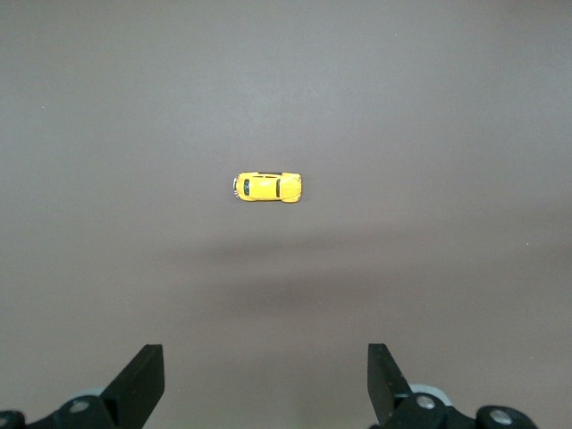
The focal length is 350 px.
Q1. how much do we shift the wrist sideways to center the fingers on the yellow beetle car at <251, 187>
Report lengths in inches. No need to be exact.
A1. Estimate: 2in left.

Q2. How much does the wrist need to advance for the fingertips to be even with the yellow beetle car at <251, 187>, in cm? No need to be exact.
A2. 39cm from the fingertips.

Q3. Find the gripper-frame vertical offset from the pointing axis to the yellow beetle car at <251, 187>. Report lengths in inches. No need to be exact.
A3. It's 3in up.

